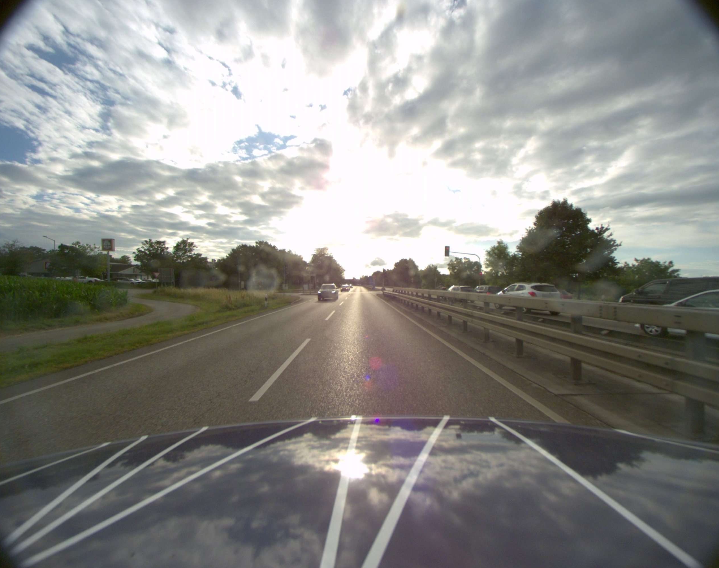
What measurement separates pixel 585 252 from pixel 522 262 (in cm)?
584

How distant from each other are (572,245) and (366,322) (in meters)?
32.1

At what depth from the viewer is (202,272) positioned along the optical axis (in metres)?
74.5

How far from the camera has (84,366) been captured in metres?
5.62

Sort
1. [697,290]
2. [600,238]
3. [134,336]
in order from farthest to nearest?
[600,238] → [697,290] → [134,336]

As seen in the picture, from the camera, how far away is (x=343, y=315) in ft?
44.5

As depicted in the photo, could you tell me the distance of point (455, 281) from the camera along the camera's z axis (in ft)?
251

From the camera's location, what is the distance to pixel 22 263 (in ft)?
150

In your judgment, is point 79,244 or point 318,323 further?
point 79,244

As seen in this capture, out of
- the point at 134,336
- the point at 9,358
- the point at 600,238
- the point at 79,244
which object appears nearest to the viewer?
the point at 9,358

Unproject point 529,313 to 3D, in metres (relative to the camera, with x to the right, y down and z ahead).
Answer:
(2.96, 0.51, 4.46)

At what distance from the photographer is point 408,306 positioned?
17.0 meters

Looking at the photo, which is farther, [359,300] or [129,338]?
[359,300]

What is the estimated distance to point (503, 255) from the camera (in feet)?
120

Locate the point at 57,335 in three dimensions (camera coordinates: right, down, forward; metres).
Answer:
(-12.71, 2.16, 10.82)

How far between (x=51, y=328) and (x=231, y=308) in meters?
8.57

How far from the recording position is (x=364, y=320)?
460 inches

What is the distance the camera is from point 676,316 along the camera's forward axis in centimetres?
690

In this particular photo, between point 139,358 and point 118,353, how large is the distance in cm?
107

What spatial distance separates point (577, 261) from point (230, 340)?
3429cm

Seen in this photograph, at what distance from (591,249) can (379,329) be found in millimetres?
32124

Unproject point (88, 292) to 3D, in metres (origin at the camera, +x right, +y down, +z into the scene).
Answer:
(-17.06, 0.56, 16.22)

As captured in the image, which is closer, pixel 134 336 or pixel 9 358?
pixel 9 358
